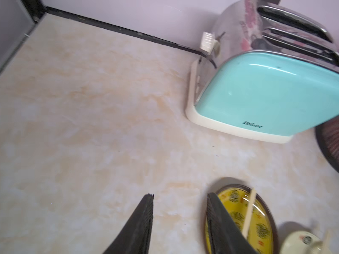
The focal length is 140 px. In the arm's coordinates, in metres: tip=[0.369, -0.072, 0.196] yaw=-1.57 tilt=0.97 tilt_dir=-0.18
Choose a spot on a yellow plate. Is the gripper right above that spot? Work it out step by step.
Yellow plate: pixel (262, 226)
Going straight down, the gripper lands at: (152, 201)
Gap right in the image ≈ 0.213 m
Gap up in the image ≈ -0.041 m
Image right, in the arm's axes = (cos(yaw), sin(yaw)) = (cos(-1.57), sin(-1.57)) = (0.001, -1.000)
Image up, in the arm's axes = (-sin(yaw), cos(yaw)) = (1.000, 0.001)
Move = gap right × image right + gap up × image up = 0.213 × (0.001, -1.000) + (-0.041) × (1.000, 0.001) = (-0.041, -0.213) m
New position = tip + move = (0.369, -0.072) + (-0.041, -0.213) = (0.328, -0.285) m
Distance to move = √((-0.041)² + (-0.213)²) = 0.217 m
Lined up (within 0.02 m)? 0.217 ≥ 0.02, so no
